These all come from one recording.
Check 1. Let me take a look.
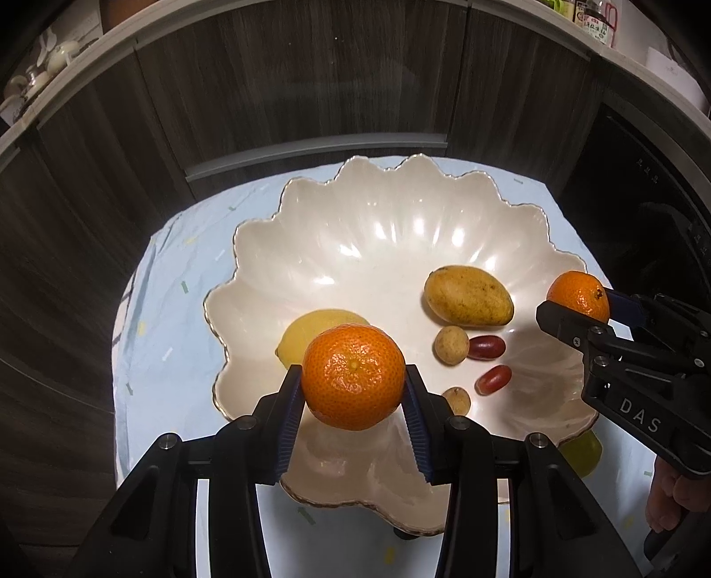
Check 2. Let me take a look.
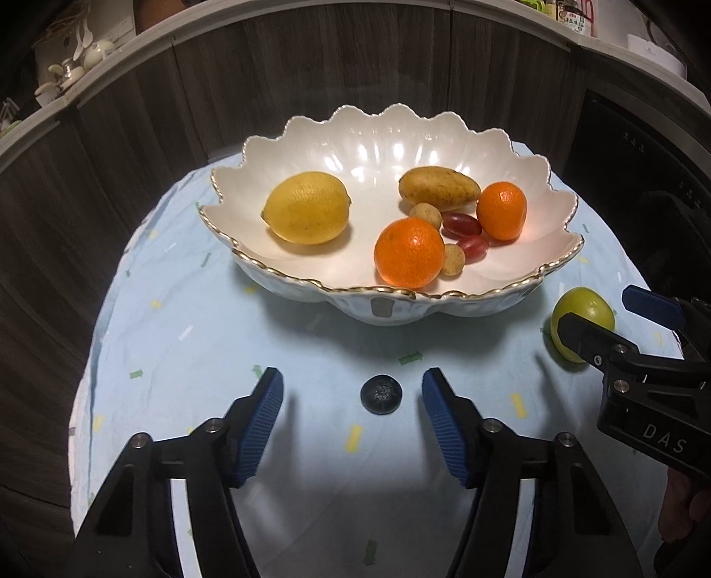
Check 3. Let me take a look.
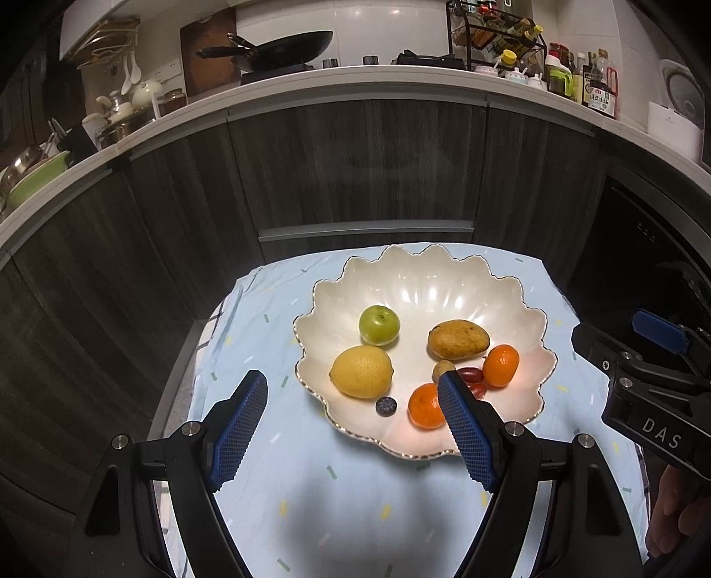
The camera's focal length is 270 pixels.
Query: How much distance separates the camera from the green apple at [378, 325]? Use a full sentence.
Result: The distance from the camera to the green apple at [378, 325] is 30.5 centimetres.
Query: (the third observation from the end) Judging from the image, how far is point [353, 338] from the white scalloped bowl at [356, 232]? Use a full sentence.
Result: Taking depth into account, point [353, 338] and the white scalloped bowl at [356, 232] are 15.3 centimetres apart.
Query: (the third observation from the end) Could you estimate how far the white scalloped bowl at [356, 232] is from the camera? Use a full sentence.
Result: Relative to the camera, the white scalloped bowl at [356, 232] sits at a depth of 23.9 centimetres.
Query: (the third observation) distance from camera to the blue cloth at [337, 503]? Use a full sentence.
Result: The scene depth at the blue cloth at [337, 503] is 20.6 centimetres.
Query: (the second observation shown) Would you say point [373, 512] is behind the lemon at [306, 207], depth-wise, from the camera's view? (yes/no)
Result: No.
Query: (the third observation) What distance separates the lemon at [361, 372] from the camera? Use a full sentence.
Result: The lemon at [361, 372] has a depth from the camera of 25.9 centimetres.
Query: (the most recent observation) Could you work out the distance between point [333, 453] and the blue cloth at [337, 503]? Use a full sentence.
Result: The 3D distance between point [333, 453] and the blue cloth at [337, 503] comes to 5.3 centimetres.
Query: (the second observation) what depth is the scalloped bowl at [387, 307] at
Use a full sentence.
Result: The z-distance from the camera to the scalloped bowl at [387, 307] is 10.5 centimetres.
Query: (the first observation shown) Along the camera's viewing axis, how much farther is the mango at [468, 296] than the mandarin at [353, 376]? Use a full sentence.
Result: Relative to the camera, the mango at [468, 296] is deeper than the mandarin at [353, 376] by 8.6 centimetres.
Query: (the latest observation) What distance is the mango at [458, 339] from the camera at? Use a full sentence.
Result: Seen from the camera, the mango at [458, 339] lies at a depth of 28.5 centimetres.
